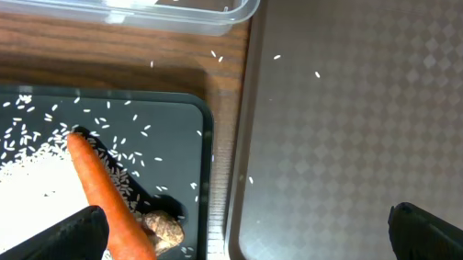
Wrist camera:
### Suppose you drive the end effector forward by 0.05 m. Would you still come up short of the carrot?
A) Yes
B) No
A)

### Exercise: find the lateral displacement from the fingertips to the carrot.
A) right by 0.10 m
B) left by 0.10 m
B)

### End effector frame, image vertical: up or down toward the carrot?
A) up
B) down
B)

